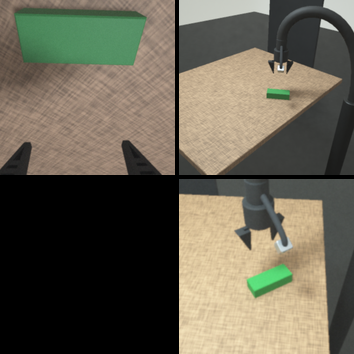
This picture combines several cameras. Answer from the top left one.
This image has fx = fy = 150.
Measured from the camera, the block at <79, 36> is 0.144 metres away.
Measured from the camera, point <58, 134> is 0.284 metres away.
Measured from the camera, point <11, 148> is 0.304 metres away.
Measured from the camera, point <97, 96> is 0.233 metres away.
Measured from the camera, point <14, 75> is 0.203 metres away.
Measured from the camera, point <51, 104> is 0.238 metres away.
